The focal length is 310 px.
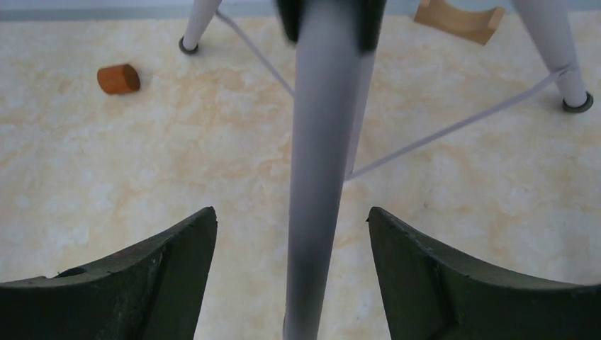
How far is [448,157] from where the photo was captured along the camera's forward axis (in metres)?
0.28

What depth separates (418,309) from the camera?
90 mm

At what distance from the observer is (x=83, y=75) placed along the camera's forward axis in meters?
0.35

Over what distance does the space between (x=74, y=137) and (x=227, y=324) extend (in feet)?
0.85

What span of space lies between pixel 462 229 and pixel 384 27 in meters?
0.22

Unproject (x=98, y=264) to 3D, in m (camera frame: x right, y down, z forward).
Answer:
(-0.054, 0.025, 0.081)

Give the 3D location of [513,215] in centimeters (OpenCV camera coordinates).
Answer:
(18.3, 3.8, 26.1)

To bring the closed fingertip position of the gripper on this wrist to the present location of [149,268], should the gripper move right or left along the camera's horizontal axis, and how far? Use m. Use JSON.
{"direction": "left", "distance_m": 0.037}

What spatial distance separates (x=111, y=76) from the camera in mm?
315

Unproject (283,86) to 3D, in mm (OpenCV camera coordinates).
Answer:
(-17, -89, 317)

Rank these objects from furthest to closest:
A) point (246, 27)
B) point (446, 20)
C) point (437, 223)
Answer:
point (246, 27) → point (446, 20) → point (437, 223)

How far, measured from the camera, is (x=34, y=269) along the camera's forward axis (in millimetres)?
298

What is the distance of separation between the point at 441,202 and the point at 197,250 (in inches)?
8.82

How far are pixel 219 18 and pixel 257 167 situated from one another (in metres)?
0.18

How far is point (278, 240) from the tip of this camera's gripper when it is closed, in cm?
13.7

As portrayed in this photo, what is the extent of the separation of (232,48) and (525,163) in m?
0.31

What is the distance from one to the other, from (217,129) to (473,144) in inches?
9.75

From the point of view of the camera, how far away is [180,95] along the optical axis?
1.083 ft

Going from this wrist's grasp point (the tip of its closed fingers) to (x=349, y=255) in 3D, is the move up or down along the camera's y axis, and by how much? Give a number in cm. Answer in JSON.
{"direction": "down", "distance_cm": 5.2}

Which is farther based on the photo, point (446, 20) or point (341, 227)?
point (446, 20)

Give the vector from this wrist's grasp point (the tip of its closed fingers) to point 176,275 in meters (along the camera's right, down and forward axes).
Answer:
(-0.037, 0.013, -0.050)

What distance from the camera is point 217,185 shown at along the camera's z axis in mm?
299

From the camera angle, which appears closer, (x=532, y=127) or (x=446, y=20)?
(x=532, y=127)

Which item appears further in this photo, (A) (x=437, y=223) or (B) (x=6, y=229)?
(B) (x=6, y=229)

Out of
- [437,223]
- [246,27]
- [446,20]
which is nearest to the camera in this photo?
[437,223]

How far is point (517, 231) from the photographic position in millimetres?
258

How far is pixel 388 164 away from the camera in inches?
11.23
